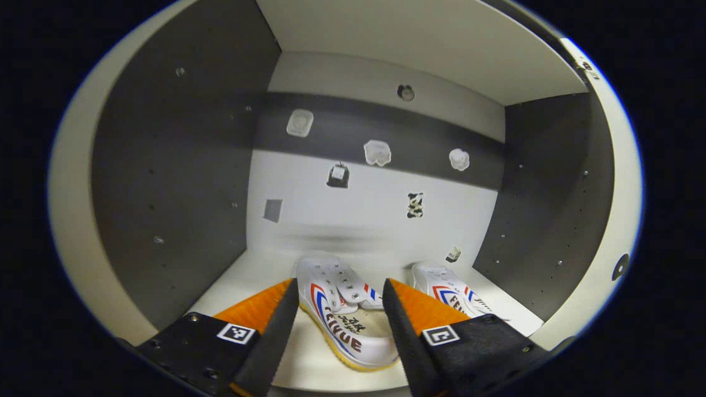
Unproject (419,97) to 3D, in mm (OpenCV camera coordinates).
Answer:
(110, -185, 275)

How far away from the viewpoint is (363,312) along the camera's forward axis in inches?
7.45

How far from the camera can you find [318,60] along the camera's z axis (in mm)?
247

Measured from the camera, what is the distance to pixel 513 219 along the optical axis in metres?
0.283

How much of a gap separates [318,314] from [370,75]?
0.367 metres

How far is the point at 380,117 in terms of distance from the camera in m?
0.277

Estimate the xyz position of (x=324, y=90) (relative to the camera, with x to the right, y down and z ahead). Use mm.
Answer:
(-41, -185, 260)

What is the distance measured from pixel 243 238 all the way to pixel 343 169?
211mm

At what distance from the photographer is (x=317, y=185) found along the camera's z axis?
0.294 m

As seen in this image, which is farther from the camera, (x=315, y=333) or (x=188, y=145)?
(x=315, y=333)

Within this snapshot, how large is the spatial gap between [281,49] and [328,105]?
15.3 centimetres

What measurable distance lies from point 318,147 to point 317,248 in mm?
185

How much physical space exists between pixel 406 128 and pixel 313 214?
21.1 centimetres

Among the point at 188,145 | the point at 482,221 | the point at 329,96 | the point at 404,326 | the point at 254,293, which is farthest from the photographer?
the point at 482,221

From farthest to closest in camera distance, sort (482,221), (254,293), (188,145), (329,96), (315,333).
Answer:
1. (482,221)
2. (329,96)
3. (254,293)
4. (315,333)
5. (188,145)

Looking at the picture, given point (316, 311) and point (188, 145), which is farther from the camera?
point (316, 311)

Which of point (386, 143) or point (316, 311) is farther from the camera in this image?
point (386, 143)

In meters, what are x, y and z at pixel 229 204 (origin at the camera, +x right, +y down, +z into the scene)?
(-0.163, 0.009, 0.228)

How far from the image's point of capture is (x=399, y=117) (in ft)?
0.915

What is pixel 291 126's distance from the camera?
26.6 centimetres

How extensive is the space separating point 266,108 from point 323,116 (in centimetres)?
9.1

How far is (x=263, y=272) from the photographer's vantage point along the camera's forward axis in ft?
0.866

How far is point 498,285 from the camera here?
0.891 feet
